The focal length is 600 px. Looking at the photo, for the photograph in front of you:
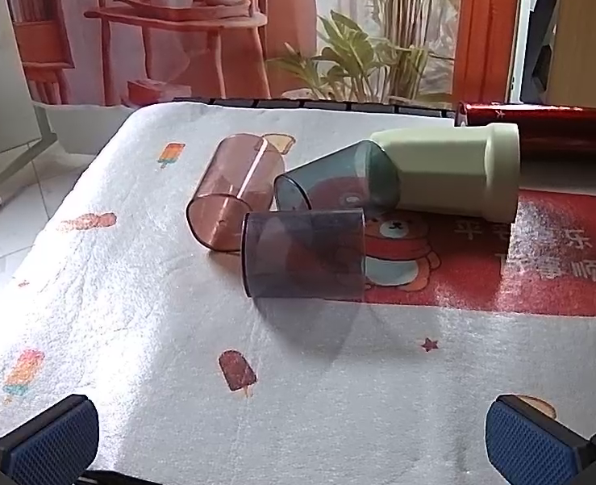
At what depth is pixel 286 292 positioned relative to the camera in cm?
46.7

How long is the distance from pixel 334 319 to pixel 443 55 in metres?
0.76

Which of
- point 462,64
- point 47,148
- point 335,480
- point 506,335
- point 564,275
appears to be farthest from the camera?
point 47,148

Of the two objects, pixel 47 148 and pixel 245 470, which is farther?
pixel 47 148

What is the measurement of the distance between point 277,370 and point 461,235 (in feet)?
0.71

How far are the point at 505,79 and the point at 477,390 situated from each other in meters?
0.80

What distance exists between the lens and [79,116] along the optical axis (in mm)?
1515

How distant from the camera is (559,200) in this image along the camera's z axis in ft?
1.84

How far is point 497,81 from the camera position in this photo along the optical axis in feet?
3.42

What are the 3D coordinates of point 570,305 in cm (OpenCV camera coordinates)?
(21.9, 4.9, 44.9)

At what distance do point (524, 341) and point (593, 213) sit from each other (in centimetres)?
20.0

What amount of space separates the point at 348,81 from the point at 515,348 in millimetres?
845

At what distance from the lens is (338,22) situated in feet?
3.60

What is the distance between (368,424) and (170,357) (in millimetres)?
149

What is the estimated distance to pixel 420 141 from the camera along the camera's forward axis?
50.9cm

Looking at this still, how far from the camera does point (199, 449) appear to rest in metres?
0.36

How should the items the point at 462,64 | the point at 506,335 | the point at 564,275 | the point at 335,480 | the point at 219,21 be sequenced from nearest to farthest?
the point at 335,480 → the point at 506,335 → the point at 564,275 → the point at 462,64 → the point at 219,21

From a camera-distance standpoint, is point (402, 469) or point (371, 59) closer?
point (402, 469)

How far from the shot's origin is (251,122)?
696mm

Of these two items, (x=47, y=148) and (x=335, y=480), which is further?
(x=47, y=148)

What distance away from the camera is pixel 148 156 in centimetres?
64.6

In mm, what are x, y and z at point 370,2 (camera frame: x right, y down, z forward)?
(134, -443, 1047)

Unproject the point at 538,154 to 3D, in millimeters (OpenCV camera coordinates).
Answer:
(253, -94, 599)
